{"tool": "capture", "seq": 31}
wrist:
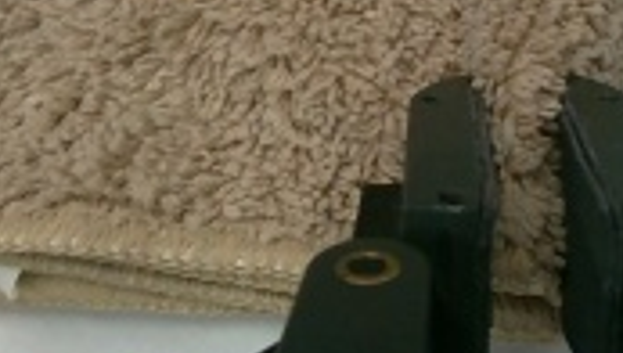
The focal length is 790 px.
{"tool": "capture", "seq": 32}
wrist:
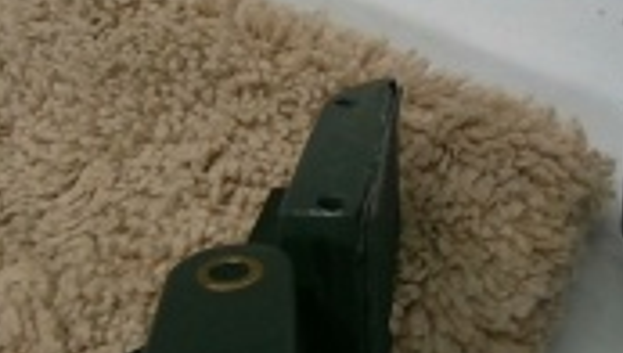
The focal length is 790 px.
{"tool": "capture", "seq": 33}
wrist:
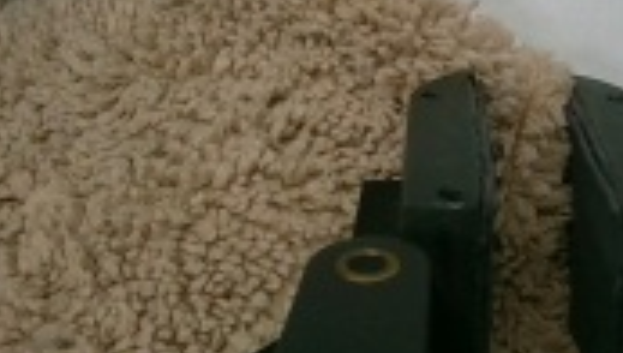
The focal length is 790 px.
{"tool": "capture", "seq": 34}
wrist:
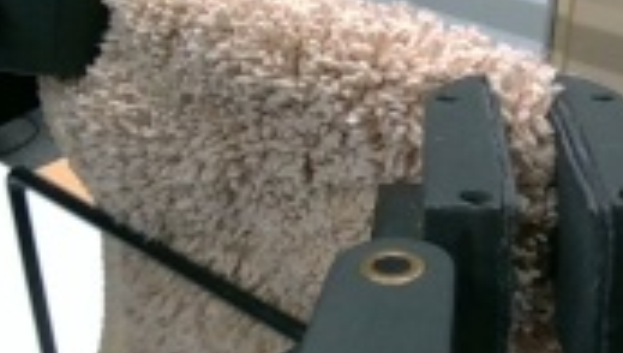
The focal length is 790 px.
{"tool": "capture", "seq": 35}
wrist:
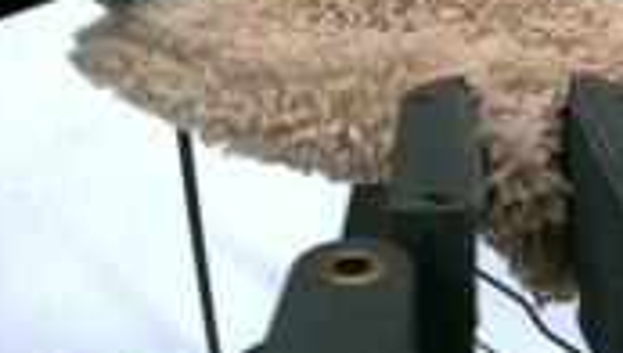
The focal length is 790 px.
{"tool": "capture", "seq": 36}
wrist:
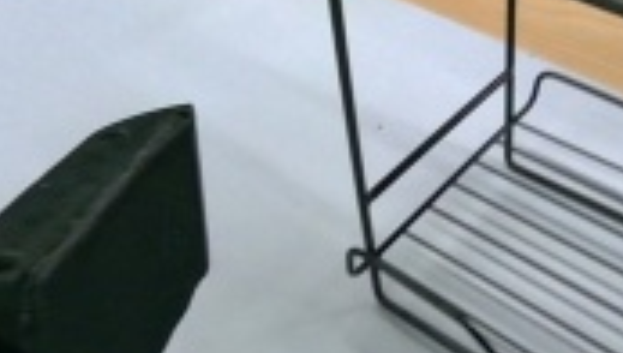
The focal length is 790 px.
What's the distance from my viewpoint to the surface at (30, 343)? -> Around 2.7 inches
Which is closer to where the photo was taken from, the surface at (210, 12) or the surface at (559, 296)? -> The surface at (559, 296)
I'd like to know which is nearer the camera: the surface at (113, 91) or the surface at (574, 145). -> The surface at (574, 145)
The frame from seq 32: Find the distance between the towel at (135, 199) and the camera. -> Around 4.6 inches
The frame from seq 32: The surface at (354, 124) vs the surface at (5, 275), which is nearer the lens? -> The surface at (354, 124)
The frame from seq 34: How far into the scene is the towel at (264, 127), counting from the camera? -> Around 5.5 inches
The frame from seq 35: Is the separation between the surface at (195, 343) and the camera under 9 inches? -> No
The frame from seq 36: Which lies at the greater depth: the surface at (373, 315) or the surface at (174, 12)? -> The surface at (174, 12)
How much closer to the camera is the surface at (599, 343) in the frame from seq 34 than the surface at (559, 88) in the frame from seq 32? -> 2.0 inches
